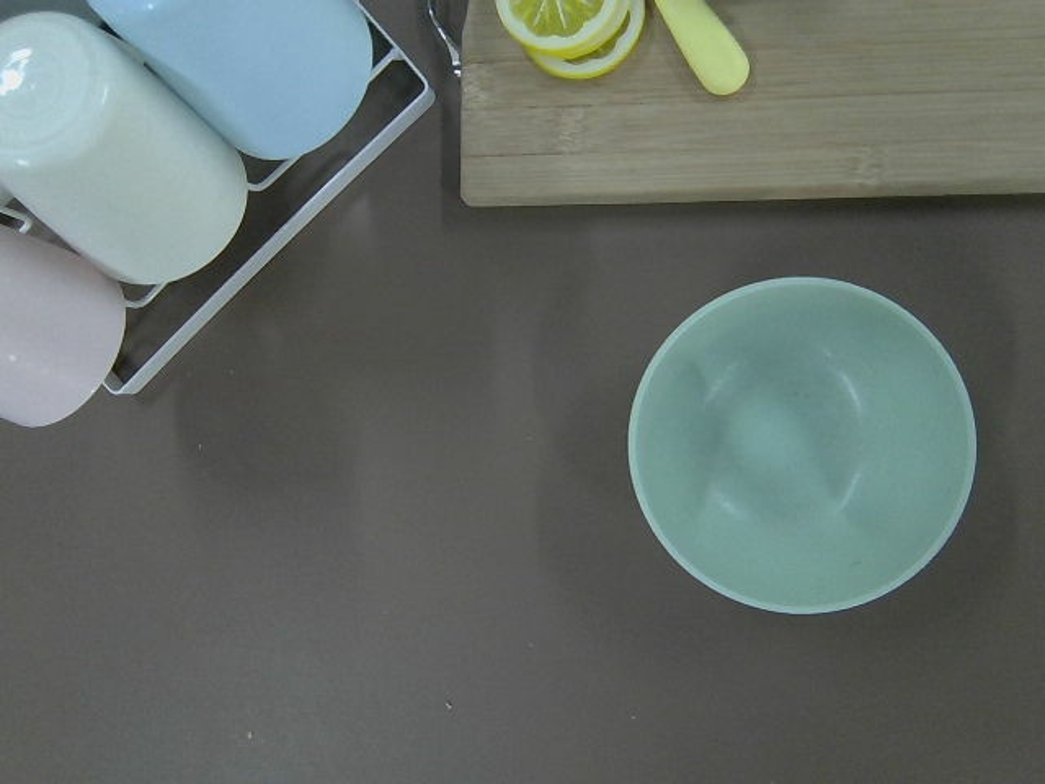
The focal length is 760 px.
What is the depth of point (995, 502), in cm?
35.0
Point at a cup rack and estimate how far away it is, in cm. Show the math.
Location: (291, 188)
Endpoints: (108, 391), (402, 51)
Size in pixels = sqrt((402 - 108)^2 + (391 - 51)^2) = 449 px
Physical size: about 23.5 cm
Distance = focal length * physical size / size in pixels = 760 * 23.5 / 449 = 39.8 cm
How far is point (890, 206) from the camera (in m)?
0.355
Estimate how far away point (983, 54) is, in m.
0.338
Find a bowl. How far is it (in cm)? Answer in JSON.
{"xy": [804, 425], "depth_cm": 36.0}
